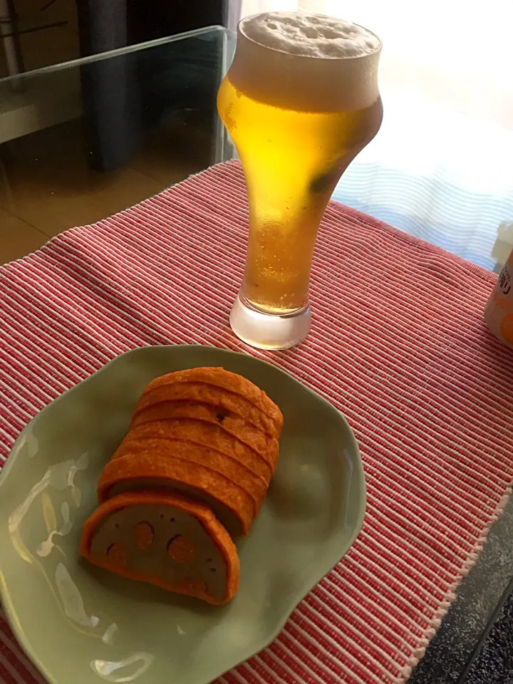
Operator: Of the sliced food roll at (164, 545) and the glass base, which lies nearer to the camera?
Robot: sliced food roll
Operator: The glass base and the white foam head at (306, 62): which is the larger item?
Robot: white foam head
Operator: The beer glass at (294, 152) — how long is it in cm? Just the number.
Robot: 19.0
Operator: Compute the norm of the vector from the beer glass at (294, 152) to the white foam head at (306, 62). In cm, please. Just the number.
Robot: 4.8
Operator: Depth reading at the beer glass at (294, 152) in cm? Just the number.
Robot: 52.9
